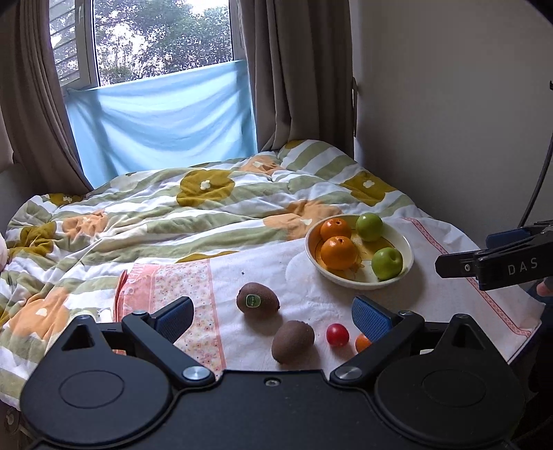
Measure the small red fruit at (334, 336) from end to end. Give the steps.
Physical size ≈ 3.2 cm
Edge pixels: (326, 341), (348, 330)
Size in the image = √((348 - 326)² + (341 - 330)²) = 25 px
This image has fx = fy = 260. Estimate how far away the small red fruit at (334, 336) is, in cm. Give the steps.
Depth = focal length × physical size / size in the image = 260 × 3.2 / 25 = 33.3 cm
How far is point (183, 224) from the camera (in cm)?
88.8
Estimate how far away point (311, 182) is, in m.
1.017
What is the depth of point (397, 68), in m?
0.929
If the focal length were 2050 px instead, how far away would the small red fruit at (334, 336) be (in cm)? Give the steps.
Depth = focal length × physical size / size in the image = 2050 × 3.2 / 25 = 262.4 cm
